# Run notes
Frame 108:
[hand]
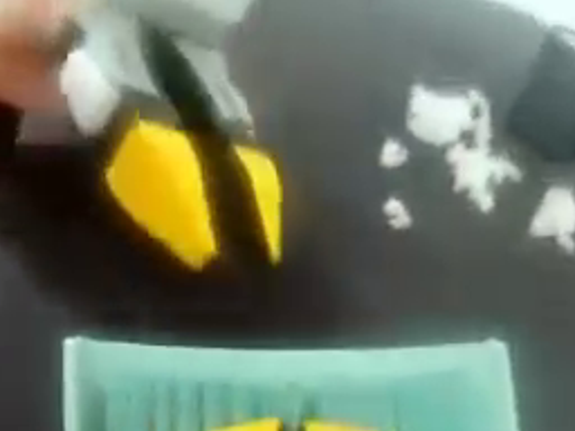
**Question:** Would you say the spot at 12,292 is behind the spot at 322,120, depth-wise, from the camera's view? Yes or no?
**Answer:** No.

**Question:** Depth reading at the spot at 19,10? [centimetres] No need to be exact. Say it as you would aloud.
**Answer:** Twenty centimetres.

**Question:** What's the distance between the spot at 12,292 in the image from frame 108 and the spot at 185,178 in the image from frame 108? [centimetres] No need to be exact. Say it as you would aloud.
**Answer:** Twelve centimetres.

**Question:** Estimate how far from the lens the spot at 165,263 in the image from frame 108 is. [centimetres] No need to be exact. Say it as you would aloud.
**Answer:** Twenty-three centimetres.

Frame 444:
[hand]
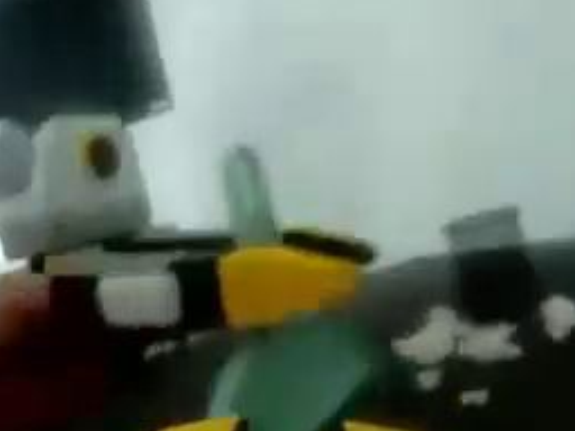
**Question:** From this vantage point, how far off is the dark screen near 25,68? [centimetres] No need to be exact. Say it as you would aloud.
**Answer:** Seventy-one centimetres.

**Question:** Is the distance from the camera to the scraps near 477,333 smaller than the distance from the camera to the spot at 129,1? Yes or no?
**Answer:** Yes.

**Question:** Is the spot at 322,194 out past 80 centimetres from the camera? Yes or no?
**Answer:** Yes.

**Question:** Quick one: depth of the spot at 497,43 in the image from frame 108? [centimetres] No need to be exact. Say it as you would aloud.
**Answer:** Fifty-five centimetres.

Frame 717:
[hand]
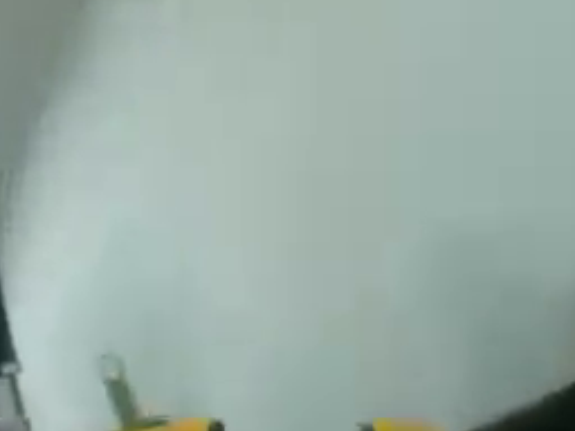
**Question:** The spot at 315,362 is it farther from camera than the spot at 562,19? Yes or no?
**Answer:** Yes.

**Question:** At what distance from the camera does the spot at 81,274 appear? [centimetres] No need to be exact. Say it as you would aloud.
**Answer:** One hundred forty-eight centimetres.

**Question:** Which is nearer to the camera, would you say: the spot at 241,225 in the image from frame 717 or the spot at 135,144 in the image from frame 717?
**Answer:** The spot at 241,225 in the image from frame 717.

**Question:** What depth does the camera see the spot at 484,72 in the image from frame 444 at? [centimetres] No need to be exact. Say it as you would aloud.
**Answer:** Seventy centimetres.

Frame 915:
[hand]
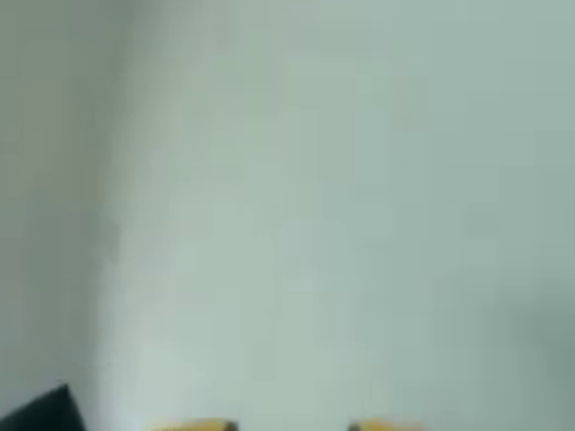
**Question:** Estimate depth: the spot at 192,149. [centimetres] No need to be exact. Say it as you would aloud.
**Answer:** One hundred twenty-two centimetres.

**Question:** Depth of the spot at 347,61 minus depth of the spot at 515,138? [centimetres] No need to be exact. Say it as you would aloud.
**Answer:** Twenty-two centimetres.

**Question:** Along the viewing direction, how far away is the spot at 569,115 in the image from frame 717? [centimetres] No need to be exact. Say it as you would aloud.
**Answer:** Fifty-one centimetres.

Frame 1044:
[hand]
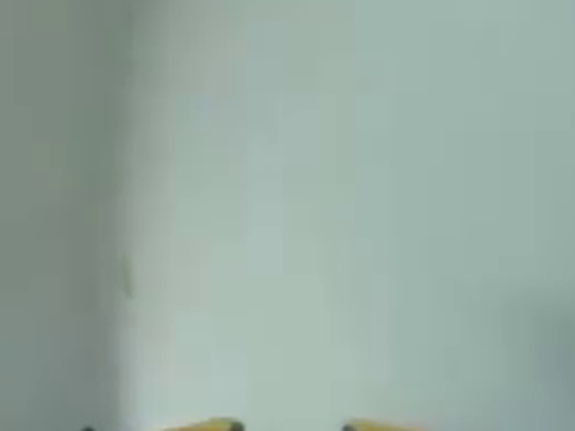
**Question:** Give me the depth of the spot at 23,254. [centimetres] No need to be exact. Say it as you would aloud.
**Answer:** One hundred forty-five centimetres.

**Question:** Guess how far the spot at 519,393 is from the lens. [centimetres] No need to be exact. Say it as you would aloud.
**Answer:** Sixty-one centimetres.

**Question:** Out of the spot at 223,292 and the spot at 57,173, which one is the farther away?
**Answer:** The spot at 57,173.

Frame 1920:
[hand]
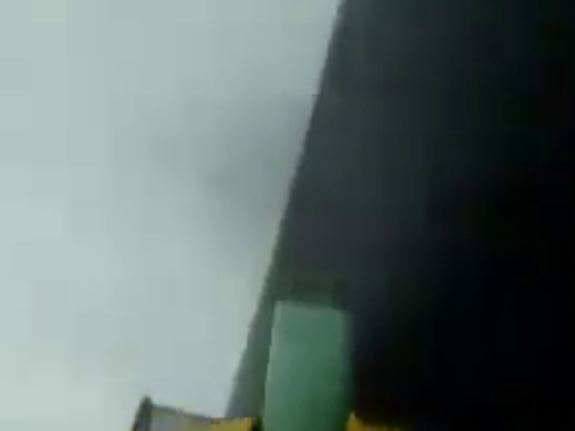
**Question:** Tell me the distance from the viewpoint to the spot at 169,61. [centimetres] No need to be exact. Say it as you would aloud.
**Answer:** Fifty-six centimetres.

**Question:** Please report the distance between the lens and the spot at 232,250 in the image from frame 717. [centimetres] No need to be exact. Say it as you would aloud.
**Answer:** Ninety-five centimetres.

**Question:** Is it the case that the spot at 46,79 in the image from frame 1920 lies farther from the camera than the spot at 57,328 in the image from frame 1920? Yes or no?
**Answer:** No.

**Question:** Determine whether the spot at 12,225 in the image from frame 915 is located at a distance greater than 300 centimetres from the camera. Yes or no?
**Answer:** No.

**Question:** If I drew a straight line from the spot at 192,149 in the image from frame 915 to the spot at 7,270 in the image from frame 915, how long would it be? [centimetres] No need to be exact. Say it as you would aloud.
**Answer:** Ninety centimetres.

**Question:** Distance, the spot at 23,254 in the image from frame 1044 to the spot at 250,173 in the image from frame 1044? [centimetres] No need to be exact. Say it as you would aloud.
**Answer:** Ninety-five centimetres.

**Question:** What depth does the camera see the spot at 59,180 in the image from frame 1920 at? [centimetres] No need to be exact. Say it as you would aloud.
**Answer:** Sixty-three centimetres.

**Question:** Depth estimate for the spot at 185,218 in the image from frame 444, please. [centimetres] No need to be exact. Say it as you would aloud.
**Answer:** Two hundred eight centimetres.

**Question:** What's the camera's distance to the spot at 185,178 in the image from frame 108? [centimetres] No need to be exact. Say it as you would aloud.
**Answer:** Fifteen centimetres.

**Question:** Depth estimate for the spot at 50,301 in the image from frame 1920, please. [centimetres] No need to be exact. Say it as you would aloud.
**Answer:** Seventy-two centimetres.

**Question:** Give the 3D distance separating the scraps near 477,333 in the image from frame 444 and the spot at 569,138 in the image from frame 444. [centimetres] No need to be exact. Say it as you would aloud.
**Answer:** Thirty-eight centimetres.

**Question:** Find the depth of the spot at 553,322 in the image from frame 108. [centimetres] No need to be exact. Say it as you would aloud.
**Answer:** Twenty-four centimetres.

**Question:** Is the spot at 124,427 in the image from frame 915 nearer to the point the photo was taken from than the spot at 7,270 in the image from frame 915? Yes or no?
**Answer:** No.

